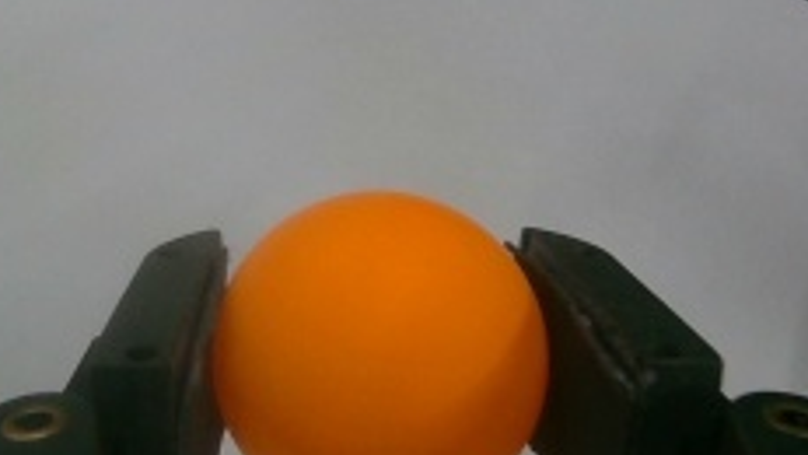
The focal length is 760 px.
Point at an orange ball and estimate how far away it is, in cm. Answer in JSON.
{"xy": [383, 348], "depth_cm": 6.7}
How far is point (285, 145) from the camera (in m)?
0.229
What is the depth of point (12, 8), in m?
0.231
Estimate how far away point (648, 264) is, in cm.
24.1
